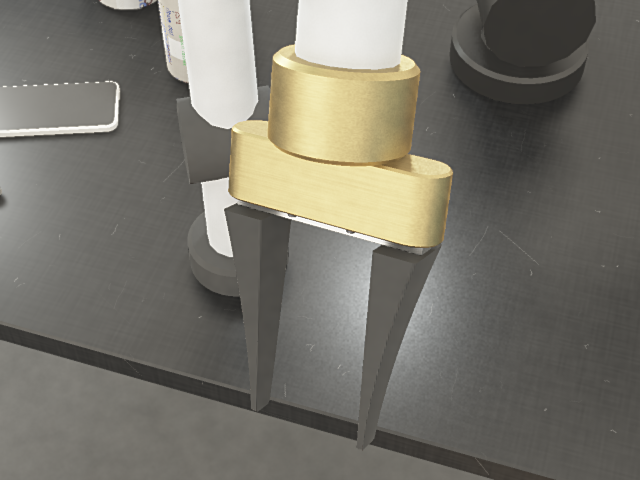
Tell me the distance from the viewpoint to the point at (x=371, y=384). Roughly is fine. approximately 55 cm
Tell me the distance from the viewpoint to the point at (x=433, y=117). Roughly is fine. approximately 108 cm
Tell me the distance from the viewpoint to the point at (x=451, y=9). Roughly is fine. approximately 119 cm
Tell me the distance from the viewpoint to the point at (x=333, y=6). Roughly is fine. approximately 49 cm
Tell me the distance from the viewpoint to the point at (x=587, y=121). Roughly is fine. approximately 107 cm
Tell me the distance from the viewpoint to the point at (x=254, y=138). Roughly is fine. approximately 54 cm
